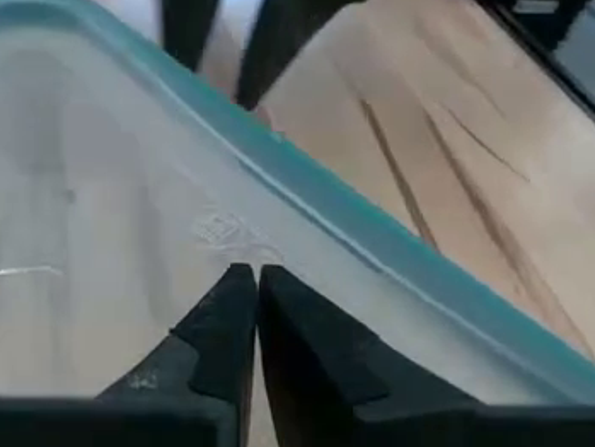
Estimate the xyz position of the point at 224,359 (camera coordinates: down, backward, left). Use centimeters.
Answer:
(1.7, -6.8, 0.9)

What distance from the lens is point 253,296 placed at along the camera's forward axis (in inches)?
3.58

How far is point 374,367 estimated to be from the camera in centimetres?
6.8

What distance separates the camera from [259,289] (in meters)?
0.096

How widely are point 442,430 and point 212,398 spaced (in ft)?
0.091

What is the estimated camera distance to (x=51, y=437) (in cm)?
3.5

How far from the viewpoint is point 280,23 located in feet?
0.588

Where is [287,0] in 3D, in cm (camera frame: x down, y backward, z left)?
(-7.2, -17.7, 0.4)

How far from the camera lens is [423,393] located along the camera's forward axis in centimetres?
6.3

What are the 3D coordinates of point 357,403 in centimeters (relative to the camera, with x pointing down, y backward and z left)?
(1.9, -6.0, -0.6)

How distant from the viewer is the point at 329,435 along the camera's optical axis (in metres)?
0.067

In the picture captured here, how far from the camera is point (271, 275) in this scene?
0.099 m

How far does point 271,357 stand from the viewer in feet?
0.308
